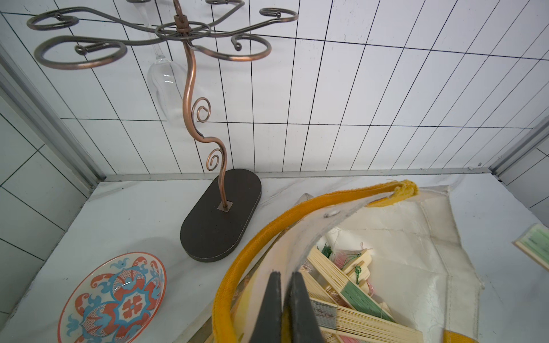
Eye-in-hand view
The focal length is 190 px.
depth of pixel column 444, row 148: 21.7 in
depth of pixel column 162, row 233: 14.8 in
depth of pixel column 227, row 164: 19.3 in
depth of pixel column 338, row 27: 12.6 in
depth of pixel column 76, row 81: 13.0 in
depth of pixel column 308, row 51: 13.4 in
